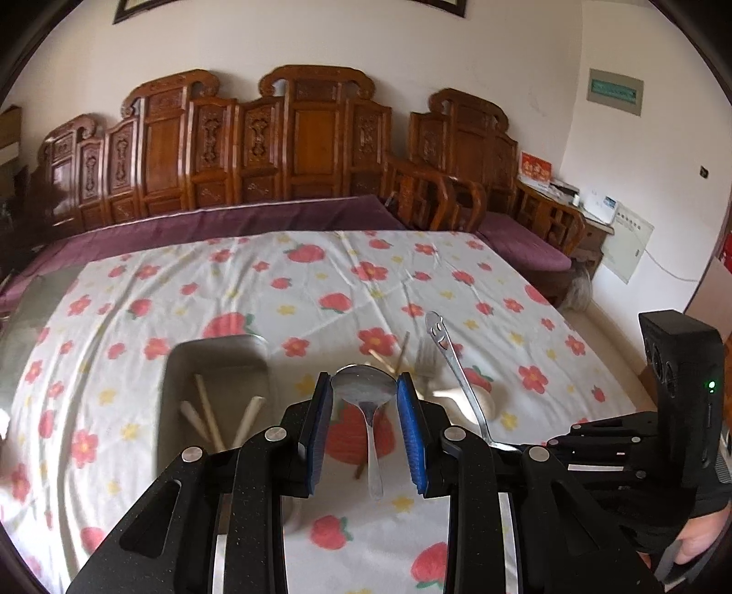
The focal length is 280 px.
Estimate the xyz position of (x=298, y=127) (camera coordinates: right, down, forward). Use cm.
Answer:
(-29.2, -79.3, 100.0)

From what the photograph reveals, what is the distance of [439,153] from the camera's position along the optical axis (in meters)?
1.214

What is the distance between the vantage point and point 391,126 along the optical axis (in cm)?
109.6

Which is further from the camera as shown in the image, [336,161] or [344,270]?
[336,161]

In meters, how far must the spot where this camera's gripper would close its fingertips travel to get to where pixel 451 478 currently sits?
0.070

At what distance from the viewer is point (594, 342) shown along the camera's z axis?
49.51 inches

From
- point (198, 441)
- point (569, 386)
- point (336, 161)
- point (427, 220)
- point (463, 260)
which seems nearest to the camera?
point (198, 441)

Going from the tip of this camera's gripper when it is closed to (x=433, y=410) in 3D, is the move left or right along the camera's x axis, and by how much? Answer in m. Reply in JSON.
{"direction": "right", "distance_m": 0.024}

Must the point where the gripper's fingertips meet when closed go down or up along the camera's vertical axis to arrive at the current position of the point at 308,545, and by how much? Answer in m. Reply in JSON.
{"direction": "down", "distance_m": 0.169}

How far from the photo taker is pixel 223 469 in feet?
0.215

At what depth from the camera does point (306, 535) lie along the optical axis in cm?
18.5

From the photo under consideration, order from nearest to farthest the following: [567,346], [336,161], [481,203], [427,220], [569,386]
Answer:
[569,386]
[567,346]
[481,203]
[427,220]
[336,161]

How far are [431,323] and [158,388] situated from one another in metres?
0.400

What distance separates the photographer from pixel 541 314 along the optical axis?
49.1 centimetres

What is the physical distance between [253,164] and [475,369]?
1153 mm

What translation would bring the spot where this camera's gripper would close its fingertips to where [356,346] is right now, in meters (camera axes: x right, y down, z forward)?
(-0.012, 0.013, 0.244)

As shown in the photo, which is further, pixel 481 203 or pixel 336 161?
pixel 336 161

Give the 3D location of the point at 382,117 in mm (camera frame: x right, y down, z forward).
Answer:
(75, -888, 1066)

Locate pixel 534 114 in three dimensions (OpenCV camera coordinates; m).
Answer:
(1.050, -1.228, 1.195)

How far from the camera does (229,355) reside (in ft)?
0.976

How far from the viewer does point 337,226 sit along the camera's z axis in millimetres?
922

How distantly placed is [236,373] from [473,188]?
841 mm

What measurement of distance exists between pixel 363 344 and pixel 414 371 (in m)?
0.077

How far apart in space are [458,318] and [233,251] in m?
0.457

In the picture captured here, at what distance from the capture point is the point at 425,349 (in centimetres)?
38.4

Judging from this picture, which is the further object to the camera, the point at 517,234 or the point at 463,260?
the point at 517,234

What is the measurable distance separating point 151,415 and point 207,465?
0.921ft
